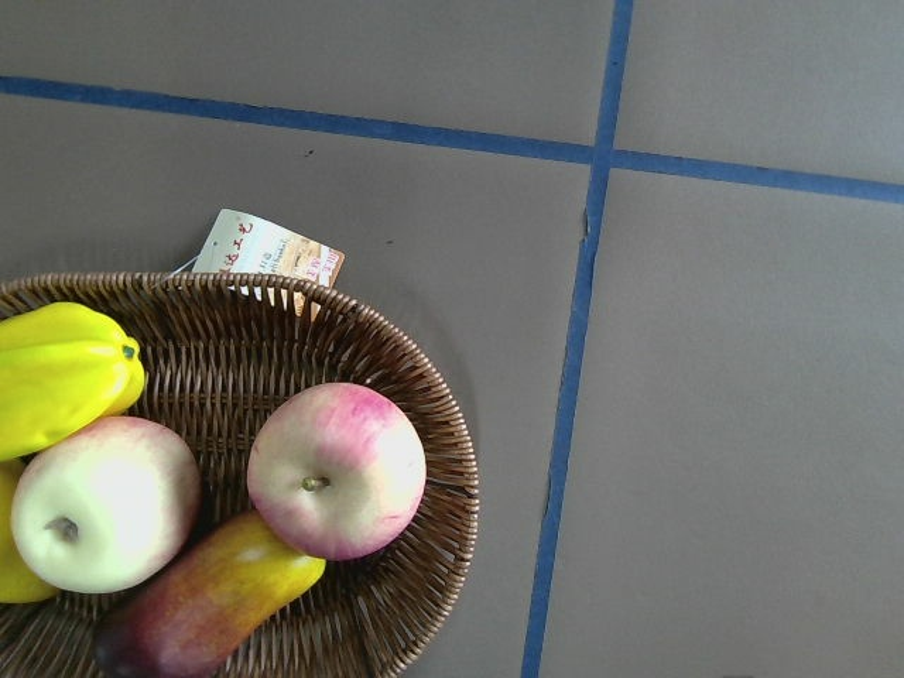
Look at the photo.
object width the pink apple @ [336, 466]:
7.6 cm
